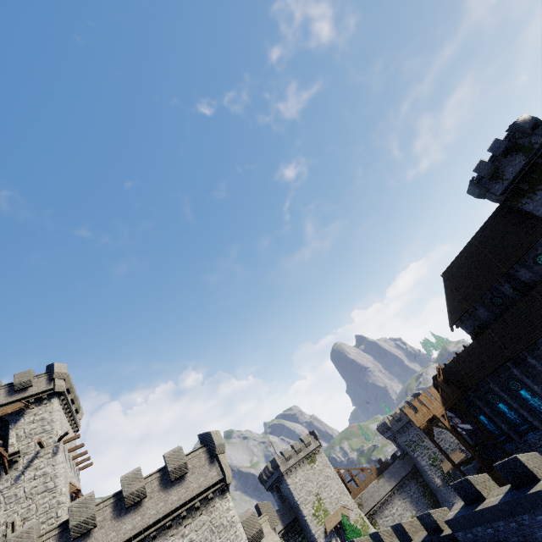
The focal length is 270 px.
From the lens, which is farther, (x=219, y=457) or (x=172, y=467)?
(x=219, y=457)

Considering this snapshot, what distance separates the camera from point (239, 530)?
19.3m

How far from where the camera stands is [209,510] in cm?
1970

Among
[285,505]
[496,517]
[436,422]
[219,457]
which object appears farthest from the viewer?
[285,505]

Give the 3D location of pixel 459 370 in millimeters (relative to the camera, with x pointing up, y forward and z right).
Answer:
(-12163, 33125, 23032)

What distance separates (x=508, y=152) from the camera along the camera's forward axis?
89.1 feet

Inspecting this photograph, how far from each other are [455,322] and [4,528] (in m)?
47.1

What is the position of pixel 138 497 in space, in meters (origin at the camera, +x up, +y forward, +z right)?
(-15.67, 18.75, -9.17)

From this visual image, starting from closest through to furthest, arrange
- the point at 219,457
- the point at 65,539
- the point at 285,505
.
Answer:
1. the point at 65,539
2. the point at 219,457
3. the point at 285,505

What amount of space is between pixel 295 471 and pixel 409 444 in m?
25.0

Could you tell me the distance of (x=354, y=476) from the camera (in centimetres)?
5534

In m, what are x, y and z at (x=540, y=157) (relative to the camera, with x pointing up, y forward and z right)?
(10.91, 25.97, 25.85)

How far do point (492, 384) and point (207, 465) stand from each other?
99.7 ft

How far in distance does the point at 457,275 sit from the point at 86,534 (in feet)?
142

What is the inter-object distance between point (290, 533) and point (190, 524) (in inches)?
1568

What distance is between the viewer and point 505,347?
2845cm

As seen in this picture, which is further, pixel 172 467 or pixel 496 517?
pixel 172 467

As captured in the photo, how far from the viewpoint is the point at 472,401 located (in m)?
31.9

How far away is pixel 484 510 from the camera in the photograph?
12.1 m

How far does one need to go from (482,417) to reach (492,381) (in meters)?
5.09

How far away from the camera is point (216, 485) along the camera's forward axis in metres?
20.7

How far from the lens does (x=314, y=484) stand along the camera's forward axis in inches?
1978

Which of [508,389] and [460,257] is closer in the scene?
[508,389]
